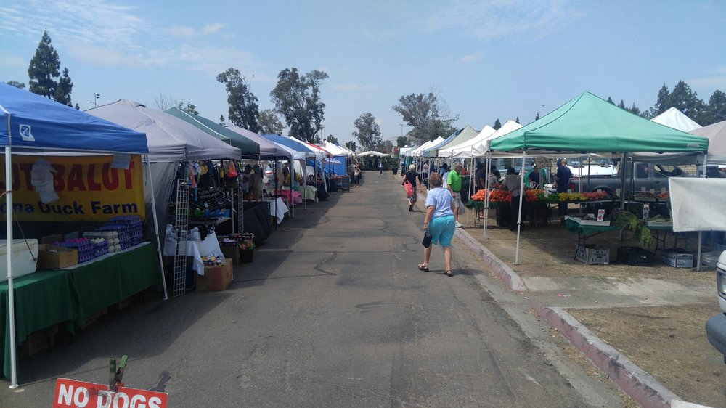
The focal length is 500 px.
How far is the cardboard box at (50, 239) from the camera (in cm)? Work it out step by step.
Opposite edges: (40, 241), (63, 237)
True span ≈ 30.7 cm
Apparent span = √((63 − 40)² + (241 − 237)²) = 23 px
Depth = focal length × true span ÷ apparent span = 500 × 30.7 ÷ 23 = 667.4 cm
